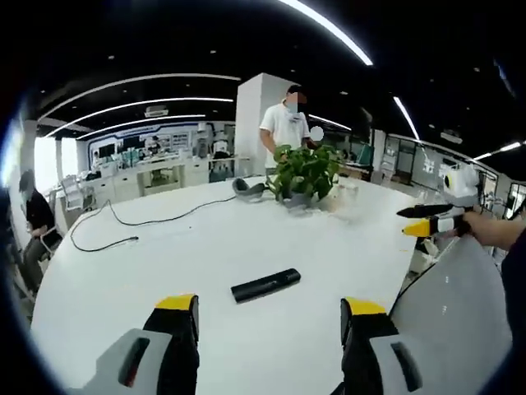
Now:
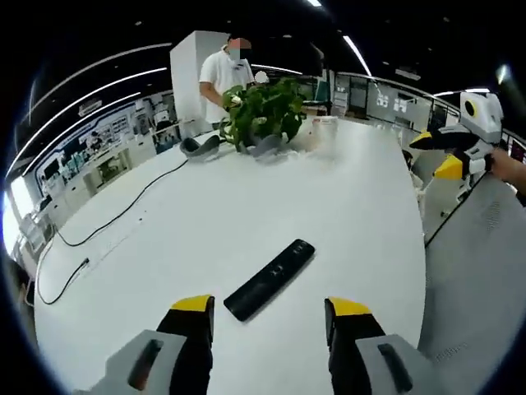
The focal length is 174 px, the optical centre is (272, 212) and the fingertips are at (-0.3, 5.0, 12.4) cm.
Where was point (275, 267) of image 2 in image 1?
[270, 279]
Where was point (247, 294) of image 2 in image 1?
[248, 288]
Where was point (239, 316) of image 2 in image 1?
[237, 298]
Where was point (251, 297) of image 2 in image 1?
[248, 290]
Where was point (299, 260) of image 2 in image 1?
[288, 280]
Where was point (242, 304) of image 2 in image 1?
[243, 293]
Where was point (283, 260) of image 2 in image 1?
[277, 277]
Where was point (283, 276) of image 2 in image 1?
[273, 286]
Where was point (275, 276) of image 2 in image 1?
[269, 285]
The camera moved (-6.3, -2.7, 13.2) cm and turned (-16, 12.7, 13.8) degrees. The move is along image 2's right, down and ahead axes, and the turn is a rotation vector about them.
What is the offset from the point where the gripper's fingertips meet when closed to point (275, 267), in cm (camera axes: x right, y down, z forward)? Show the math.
Match in image 1: (270, 279)
Lens distortion: too large to triangulate
Estimated depth ~ 22.7 cm
Right of the camera = (x - centre x) * depth / focal length = (275 - 272) * 22.7 / 174 = 0.4 cm
Down from the camera = (y - centre y) * depth / focal length = (267 - 212) * 22.7 / 174 = 7.2 cm
Offset = (right, down, depth) - fingertips = (0.4, 7.2, 22.7) - (-0.3, 5.0, 12.4) = (0.7, 2.2, 10.3) cm
Would closing now pinch that exact spot? no
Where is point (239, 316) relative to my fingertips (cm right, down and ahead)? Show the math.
Match in image 1: (237, 298)
Lens distortion: significant, but it mostly cancels in the depth
With the camera's turn undone = (237, 298) rotated by (16, -12.7, -13.8) degrees = (216, 257)
Disparity in y = 257 - 316 = -59 px
Pixels from centre = 257 - 212 = 45 px
Depth = (focal length * move down - pixels from centre * move ahead) / disparity = (174 * (-2.7) - 45 * 13.2) / (-59) = (-469.8 - 594) / (-59) = -1063.8 / (-59) = 18.0 cm
Right of the camera ~ -4.0 cm
Down from the camera ~ 12.5 cm
Offset = (right, down, depth) - fingertips = (-4.0, 12.5, 18.0) - (-0.3, 5.0, 12.4) = (-3.7, 7.5, 5.6) cm
Would closing now pinch that exact spot? no
